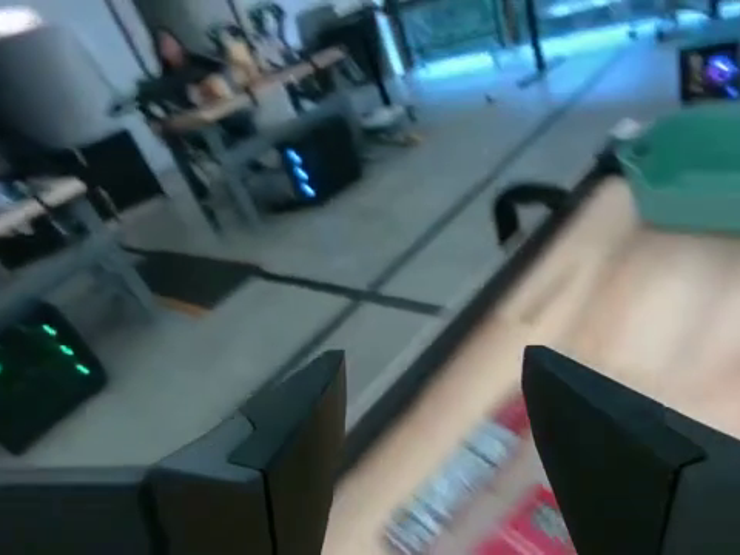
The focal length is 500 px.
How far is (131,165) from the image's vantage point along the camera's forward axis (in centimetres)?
365.3

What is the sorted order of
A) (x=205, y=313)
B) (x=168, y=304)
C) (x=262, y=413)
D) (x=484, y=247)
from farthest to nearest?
(x=168, y=304), (x=205, y=313), (x=484, y=247), (x=262, y=413)

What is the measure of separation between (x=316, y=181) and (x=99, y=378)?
1.975 m

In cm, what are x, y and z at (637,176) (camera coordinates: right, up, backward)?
(26.6, 10.1, -48.7)

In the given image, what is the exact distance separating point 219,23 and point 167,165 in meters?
1.197

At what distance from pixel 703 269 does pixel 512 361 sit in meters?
0.186

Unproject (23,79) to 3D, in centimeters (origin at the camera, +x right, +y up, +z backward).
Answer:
(-185.9, 106.5, -273.1)

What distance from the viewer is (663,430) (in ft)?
0.214

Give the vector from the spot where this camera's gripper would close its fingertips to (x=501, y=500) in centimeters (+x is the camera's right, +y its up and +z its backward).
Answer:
(6.7, -11.6, -19.2)

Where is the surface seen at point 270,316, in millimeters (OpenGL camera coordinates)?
(-502, -199, -2550)

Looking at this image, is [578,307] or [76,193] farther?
[76,193]

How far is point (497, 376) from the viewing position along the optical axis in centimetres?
41.0

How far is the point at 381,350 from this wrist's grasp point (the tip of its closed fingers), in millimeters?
1857

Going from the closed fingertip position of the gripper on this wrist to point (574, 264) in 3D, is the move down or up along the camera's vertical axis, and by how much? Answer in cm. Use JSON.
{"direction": "up", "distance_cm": 3.4}

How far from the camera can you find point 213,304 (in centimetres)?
294.5

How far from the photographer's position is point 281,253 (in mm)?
3236

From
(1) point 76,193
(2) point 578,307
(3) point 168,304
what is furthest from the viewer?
(3) point 168,304

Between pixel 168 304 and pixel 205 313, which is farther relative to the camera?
pixel 168 304

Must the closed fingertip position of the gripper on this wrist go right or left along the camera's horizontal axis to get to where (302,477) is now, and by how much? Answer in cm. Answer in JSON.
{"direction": "left", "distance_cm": 2.4}

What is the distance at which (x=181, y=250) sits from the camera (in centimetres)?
399.6

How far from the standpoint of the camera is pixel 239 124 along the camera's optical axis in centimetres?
372.3

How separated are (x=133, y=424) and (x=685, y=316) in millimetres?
2272

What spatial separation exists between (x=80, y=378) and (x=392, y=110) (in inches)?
125.82

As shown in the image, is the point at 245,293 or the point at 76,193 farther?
the point at 245,293

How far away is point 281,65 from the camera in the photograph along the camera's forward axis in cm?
380.9

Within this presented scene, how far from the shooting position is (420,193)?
320.6 centimetres

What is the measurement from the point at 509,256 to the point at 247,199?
3259mm
